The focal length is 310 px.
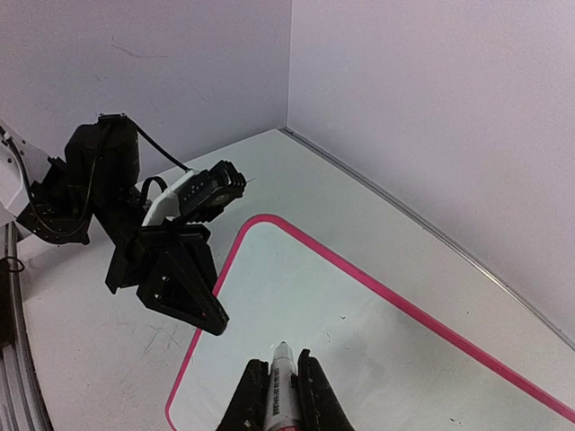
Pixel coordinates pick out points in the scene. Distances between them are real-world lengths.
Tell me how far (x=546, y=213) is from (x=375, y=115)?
387 millimetres

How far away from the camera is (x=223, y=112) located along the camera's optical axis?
2.327 ft

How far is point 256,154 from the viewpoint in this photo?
2.380ft

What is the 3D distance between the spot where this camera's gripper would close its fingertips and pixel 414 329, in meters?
0.10

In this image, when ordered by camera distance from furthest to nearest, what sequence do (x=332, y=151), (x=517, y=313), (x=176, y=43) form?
(x=332, y=151) → (x=176, y=43) → (x=517, y=313)

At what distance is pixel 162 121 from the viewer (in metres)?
0.62

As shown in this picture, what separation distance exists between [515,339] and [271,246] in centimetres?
47.0

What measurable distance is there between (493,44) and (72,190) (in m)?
0.59

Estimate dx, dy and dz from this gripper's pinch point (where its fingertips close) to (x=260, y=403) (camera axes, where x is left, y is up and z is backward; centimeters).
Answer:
(0.8, -0.1, 1.9)

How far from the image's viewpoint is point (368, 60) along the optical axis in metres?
0.55

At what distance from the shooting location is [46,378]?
31.4 cm

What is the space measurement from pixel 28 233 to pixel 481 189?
905 millimetres

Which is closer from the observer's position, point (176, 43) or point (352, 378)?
point (352, 378)

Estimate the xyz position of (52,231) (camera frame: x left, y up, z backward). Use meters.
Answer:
(0.229, -0.015, -0.253)

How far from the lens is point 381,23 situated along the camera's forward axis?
0.48 metres

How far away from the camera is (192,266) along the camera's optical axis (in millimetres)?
239

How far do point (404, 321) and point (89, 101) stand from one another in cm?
61.1

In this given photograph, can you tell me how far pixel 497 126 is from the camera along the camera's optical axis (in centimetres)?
40.0

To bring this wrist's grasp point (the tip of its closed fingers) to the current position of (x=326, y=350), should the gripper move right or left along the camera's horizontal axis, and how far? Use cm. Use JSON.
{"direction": "right", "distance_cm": 2.8}

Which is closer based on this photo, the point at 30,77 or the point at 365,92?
the point at 30,77

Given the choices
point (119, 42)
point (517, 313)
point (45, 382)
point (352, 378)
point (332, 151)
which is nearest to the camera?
point (352, 378)

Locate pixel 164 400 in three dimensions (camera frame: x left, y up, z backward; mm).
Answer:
(146, -232, -325)

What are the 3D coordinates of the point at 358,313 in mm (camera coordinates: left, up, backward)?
(-48, -59, -177)

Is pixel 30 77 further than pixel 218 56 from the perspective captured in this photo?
No

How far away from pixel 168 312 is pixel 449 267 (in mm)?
470

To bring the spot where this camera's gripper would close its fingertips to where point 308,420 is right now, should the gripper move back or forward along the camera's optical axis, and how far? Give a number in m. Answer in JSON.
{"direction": "back", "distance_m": 0.032}

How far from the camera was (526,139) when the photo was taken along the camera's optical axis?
0.36 meters
